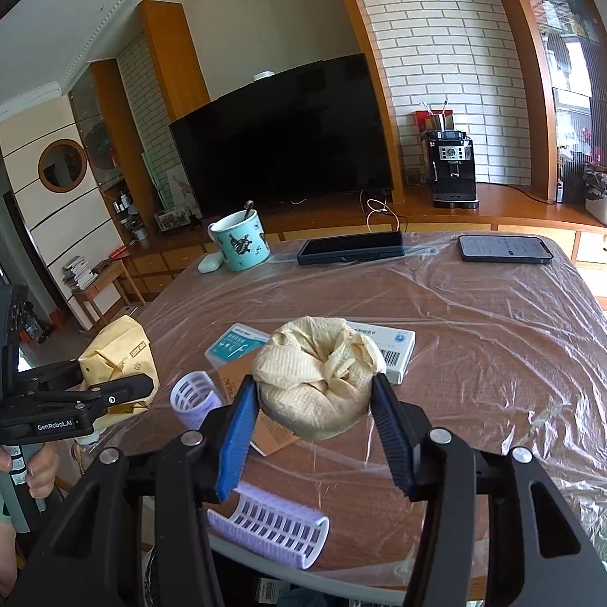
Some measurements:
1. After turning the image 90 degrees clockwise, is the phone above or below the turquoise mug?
Below
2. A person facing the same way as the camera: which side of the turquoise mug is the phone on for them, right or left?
Right
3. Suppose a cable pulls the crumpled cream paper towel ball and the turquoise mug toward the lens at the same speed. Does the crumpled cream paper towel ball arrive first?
Yes
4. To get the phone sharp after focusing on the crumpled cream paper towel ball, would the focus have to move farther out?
Yes
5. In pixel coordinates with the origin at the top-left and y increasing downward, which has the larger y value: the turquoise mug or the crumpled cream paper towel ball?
The crumpled cream paper towel ball
